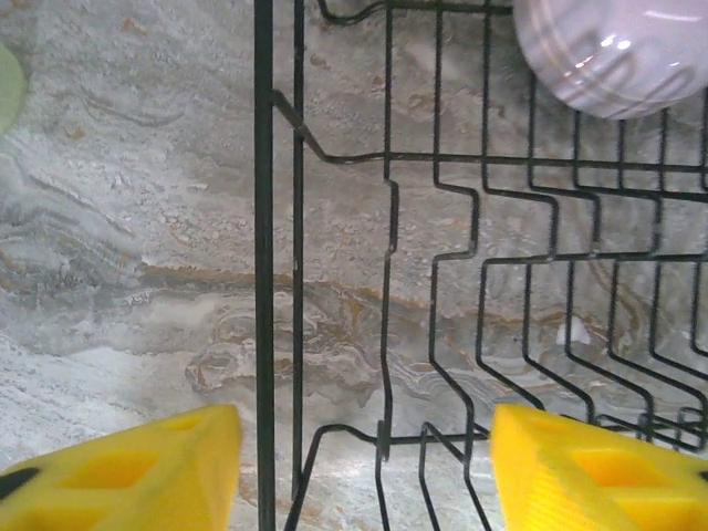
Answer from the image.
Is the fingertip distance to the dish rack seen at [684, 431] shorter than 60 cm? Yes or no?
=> Yes
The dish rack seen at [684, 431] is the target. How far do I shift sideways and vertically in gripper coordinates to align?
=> Right by 20.5 cm, down by 14.2 cm
